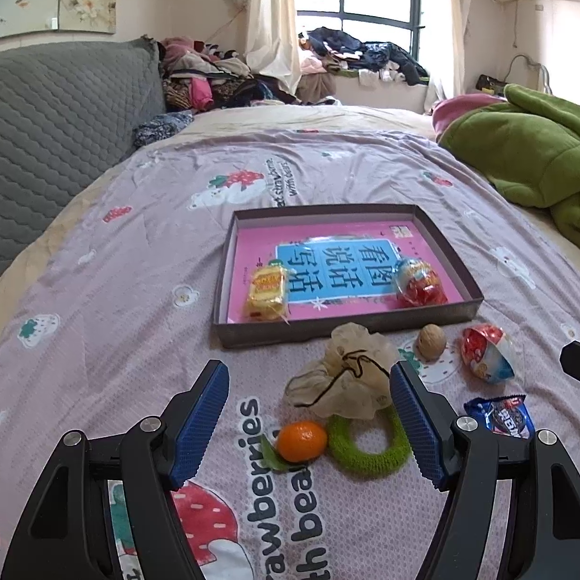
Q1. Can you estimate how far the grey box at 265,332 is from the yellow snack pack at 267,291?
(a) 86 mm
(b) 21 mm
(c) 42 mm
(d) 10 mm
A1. c

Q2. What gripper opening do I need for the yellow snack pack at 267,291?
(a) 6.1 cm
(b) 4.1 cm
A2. b

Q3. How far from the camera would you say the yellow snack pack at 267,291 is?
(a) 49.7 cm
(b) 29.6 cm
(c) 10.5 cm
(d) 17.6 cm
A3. b

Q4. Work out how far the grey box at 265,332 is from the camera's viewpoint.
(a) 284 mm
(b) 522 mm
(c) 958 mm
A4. a

